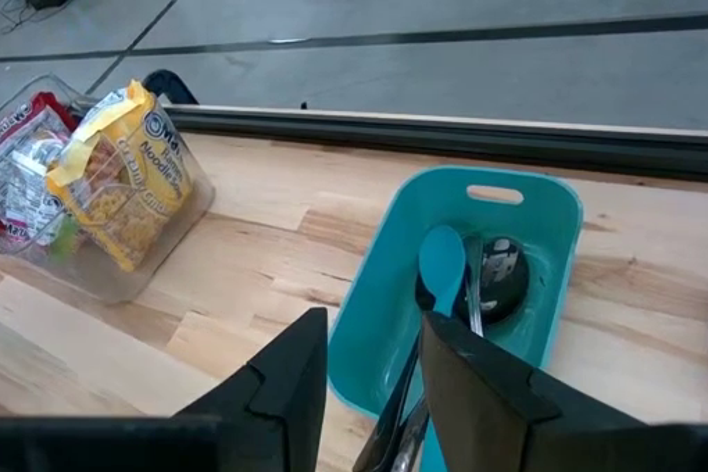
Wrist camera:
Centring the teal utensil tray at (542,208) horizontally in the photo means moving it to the left.
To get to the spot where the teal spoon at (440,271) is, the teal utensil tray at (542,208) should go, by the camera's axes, 2.1 inches to the left, 1.5 inches down and 0.8 inches forward.
